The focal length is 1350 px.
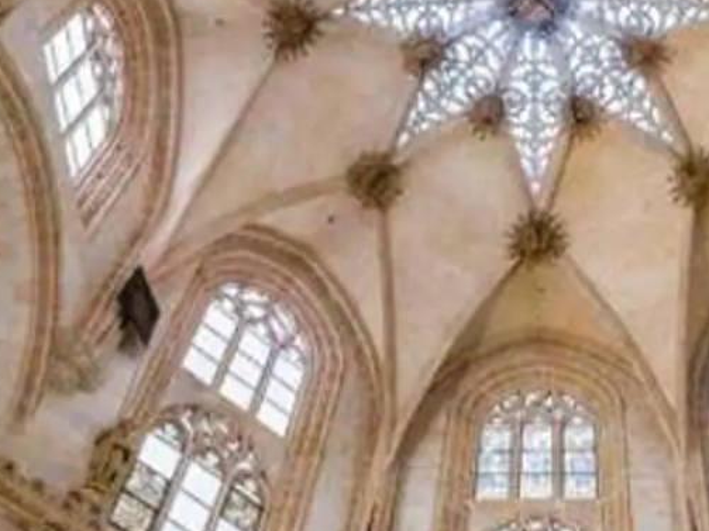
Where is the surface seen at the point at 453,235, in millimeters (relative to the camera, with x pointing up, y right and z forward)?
(387, 1310, 17902)

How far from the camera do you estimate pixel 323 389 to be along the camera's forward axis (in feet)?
54.2

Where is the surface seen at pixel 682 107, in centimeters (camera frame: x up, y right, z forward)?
(202, 419, 1714)

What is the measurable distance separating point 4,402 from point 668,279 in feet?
27.7

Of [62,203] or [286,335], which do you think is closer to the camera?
[62,203]

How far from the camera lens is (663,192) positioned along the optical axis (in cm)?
1733

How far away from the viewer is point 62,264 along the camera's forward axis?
46.0ft

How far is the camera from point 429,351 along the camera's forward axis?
1709cm

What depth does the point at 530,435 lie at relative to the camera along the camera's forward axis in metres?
16.8

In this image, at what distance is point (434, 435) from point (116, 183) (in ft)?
15.9

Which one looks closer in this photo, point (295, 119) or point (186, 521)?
point (186, 521)

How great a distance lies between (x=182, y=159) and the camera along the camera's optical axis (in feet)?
53.2

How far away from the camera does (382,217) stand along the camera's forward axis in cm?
1763

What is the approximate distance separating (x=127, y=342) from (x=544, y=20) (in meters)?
6.92

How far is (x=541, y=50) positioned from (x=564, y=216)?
2173mm

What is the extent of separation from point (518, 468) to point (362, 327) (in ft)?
8.86

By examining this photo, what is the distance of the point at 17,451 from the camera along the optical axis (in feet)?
41.0

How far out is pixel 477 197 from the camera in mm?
17961

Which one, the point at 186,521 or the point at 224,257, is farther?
the point at 224,257

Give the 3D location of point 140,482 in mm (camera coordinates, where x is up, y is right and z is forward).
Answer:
(-2181, -2138, 13646)

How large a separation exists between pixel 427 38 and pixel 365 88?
1.01m
